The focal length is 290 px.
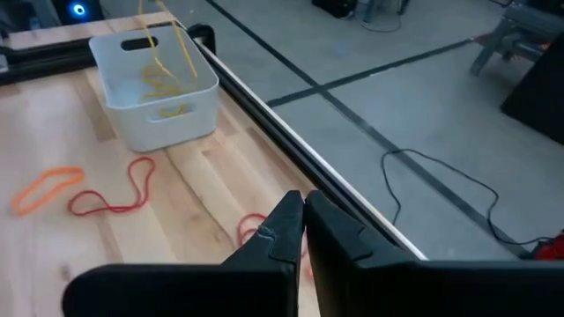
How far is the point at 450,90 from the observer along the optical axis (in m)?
2.22

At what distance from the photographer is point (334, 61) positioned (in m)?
2.36

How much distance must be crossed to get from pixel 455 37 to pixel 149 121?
3.42 metres

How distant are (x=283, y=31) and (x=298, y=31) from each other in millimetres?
145

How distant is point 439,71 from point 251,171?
2.56 meters

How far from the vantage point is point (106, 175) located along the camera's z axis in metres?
0.35

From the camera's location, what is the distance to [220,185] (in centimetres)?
36.0

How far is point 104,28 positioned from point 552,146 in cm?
249.4

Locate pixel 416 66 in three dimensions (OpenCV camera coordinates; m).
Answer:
(1.165, -0.767, 2.430)

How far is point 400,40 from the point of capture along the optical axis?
2.75m

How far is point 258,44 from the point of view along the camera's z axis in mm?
2445

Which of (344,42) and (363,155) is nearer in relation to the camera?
(363,155)

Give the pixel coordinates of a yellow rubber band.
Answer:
[182, 45]

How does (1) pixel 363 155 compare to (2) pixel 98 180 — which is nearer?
(2) pixel 98 180

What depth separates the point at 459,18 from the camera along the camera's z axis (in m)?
3.26

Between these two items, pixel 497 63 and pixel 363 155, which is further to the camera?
pixel 497 63

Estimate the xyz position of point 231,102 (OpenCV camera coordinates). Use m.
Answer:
(-0.080, -0.089, 0.475)

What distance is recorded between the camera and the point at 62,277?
0.27 m
